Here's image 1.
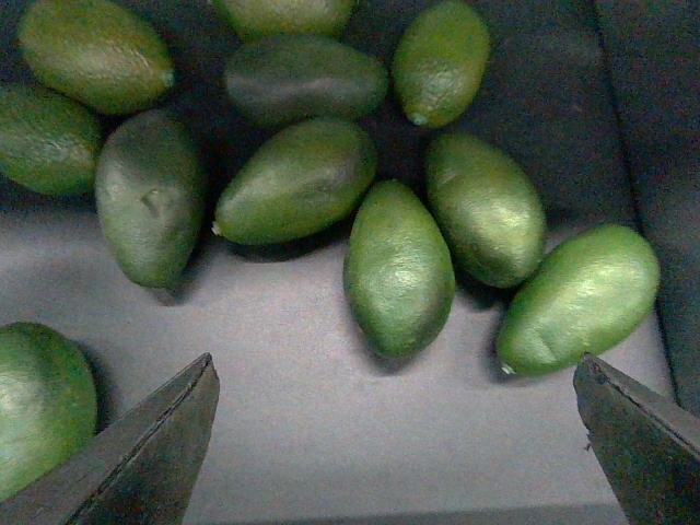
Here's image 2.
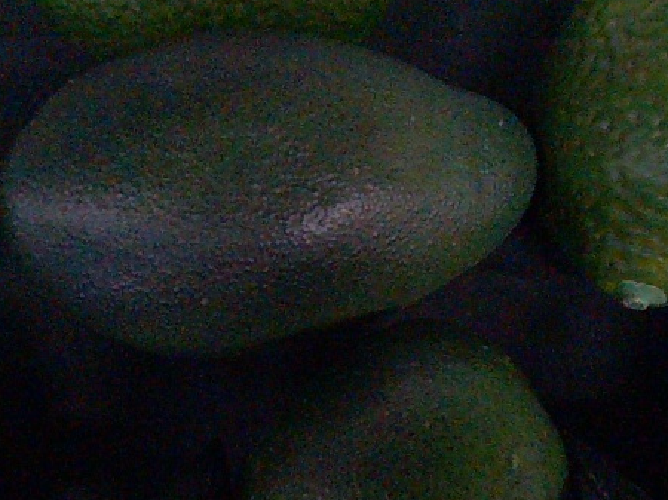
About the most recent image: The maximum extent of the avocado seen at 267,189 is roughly 8.4 cm.
